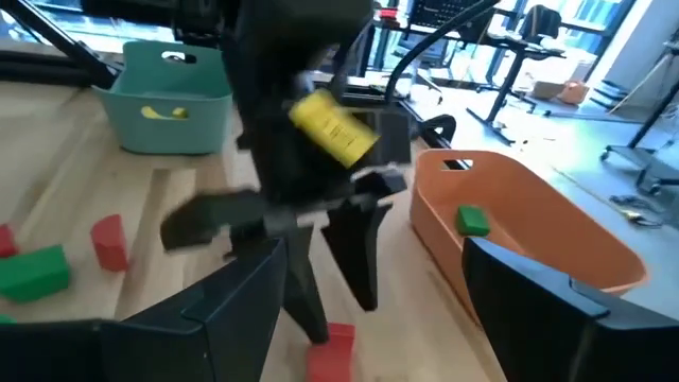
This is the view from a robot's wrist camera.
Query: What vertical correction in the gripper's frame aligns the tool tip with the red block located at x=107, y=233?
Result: 6.9 centimeters down
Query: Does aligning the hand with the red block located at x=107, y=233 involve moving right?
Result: no
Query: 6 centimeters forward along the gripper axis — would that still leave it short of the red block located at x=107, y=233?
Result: yes
